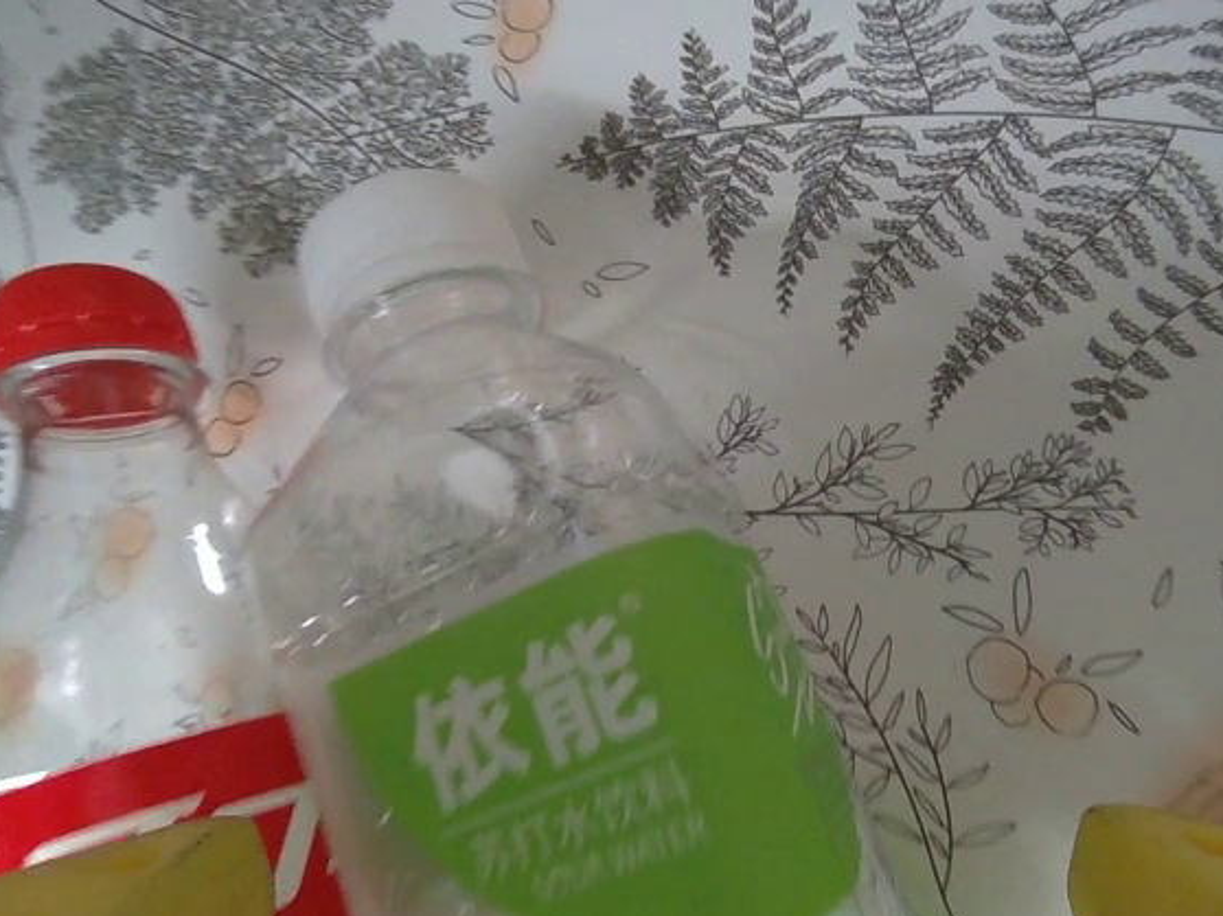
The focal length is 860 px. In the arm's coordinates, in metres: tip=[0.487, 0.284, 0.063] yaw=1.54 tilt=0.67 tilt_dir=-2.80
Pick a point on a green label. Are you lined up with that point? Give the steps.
Green label: pixel (606, 746)
Where the gripper would land, going straight down: (670, 851)
Offset right in the image ≈ -0.002 m
Offset up in the image ≈ 0.012 m
Image right, in the arm's axes = (cos(yaw), sin(yaw)) = (cos(1.54), sin(1.54)) = (0.031, 1.000)
Image up, in the arm's axes = (-sin(yaw), cos(yaw)) = (-1.000, 0.031)
Move = offset right × image right + offset up × image up = -0.002 × (0.031, 1.000) + 0.012 × (-1.000, 0.031) = (-0.012, -0.002) m
New position = tip + move = (0.487, 0.284) + (-0.012, -0.002) = (0.475, 0.282) m
Length of the move = √((-0.012)² + (-0.002)²) = 0.012 m
Lined up (within 0.02 m)? 0.012 < 0.02, so yes
